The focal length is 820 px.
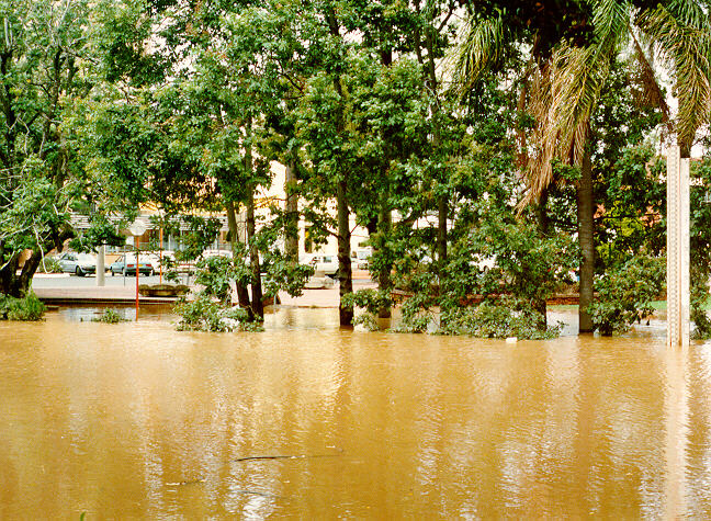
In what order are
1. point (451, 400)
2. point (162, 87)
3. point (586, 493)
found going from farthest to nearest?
1. point (162, 87)
2. point (451, 400)
3. point (586, 493)

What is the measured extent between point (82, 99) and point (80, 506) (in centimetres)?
1353

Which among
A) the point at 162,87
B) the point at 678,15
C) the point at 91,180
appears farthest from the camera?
the point at 91,180

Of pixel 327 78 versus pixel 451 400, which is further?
pixel 327 78

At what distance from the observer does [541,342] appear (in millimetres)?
13484

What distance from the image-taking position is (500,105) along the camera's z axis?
15.0m

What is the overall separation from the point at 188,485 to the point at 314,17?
1092cm

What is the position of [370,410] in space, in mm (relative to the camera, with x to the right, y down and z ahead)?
(143, 1453, 7906)

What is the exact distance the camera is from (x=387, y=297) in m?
15.6

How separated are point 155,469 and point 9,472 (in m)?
1.01

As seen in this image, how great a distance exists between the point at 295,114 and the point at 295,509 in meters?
10.5

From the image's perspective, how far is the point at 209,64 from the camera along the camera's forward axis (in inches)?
578

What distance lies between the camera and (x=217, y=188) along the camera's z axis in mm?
16203

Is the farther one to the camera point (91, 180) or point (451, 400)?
point (91, 180)

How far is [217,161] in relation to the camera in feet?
47.3

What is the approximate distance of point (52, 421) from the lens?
24.0ft

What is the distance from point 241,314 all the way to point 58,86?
7.29 metres

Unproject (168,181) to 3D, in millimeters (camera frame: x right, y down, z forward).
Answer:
(-3663, -1547, 16016)

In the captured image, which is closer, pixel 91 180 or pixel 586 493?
pixel 586 493

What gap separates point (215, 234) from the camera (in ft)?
55.3

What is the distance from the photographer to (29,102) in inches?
700

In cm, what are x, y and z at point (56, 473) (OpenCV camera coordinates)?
(-207, 148, 568)

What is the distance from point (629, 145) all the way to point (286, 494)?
11.1 m
